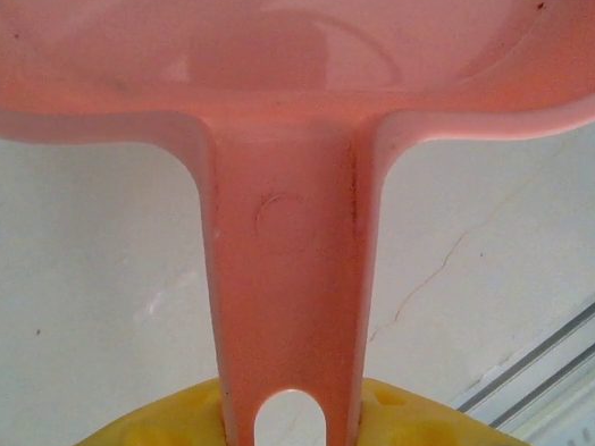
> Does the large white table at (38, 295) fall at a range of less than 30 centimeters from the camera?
Yes
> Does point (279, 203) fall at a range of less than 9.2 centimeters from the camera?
Yes
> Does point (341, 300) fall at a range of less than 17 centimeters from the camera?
Yes
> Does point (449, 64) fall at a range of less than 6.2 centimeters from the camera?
No
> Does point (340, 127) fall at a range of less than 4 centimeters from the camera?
No
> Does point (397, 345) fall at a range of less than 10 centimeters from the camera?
No
